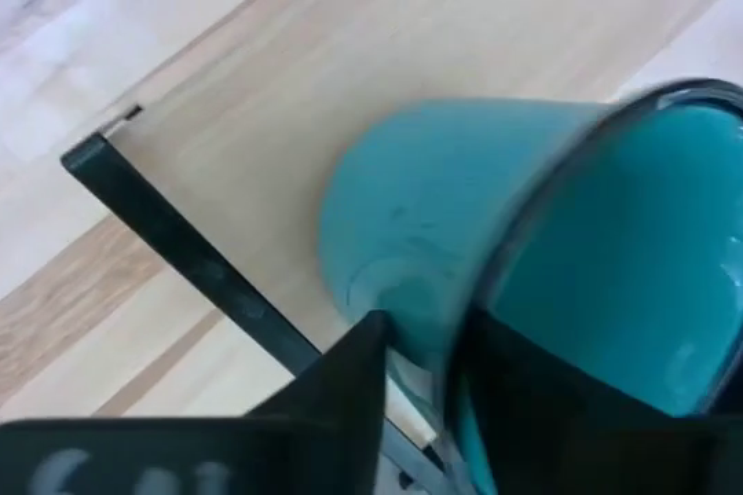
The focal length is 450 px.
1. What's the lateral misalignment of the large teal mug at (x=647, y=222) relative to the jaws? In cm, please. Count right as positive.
7.5
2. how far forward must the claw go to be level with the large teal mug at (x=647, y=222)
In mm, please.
40
